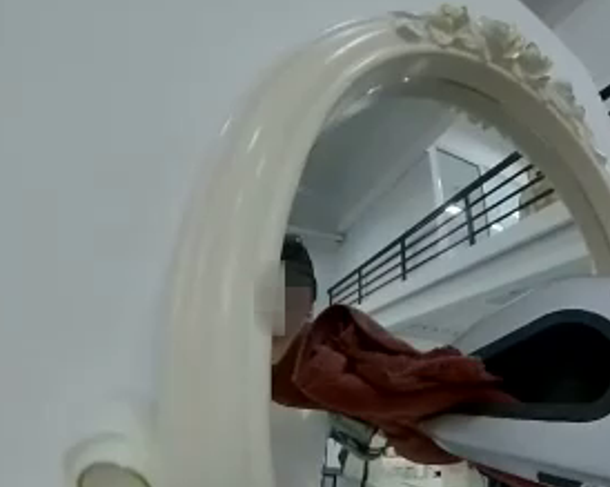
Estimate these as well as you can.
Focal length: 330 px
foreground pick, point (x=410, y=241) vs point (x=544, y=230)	point (x=544, y=230)
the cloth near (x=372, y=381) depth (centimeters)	12.7
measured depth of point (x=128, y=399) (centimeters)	11.2
